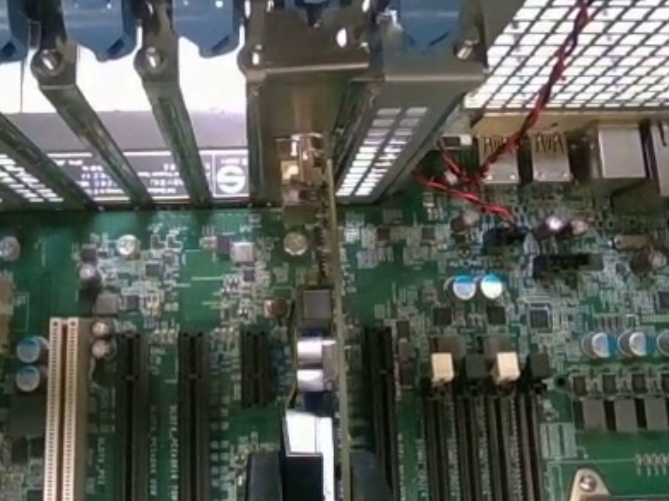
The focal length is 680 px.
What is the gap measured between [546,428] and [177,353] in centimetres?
12.6

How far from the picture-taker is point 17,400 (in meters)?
0.214

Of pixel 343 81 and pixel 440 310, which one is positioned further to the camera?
pixel 440 310

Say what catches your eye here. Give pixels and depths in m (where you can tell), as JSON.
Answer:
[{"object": "motherboard", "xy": [536, 312], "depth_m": 0.242}, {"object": "gpu", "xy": [313, 351]}]

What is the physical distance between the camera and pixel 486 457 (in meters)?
0.231

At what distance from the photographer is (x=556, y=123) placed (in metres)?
0.225

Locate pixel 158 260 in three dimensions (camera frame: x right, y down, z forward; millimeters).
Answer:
(-61, 4, 230)

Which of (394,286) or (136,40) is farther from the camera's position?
(394,286)

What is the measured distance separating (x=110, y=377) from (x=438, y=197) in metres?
0.130

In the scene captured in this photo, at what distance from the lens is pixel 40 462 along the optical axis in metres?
0.214

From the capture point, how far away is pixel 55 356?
211mm

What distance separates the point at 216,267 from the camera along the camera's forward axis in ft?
0.762

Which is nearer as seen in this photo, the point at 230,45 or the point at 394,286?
the point at 230,45

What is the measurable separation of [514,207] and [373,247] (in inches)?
2.03

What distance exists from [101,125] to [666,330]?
7.87 inches

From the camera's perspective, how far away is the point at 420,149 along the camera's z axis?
0.181 m

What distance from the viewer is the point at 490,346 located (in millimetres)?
237

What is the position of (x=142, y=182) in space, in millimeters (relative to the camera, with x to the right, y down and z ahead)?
(-59, -21, 203)
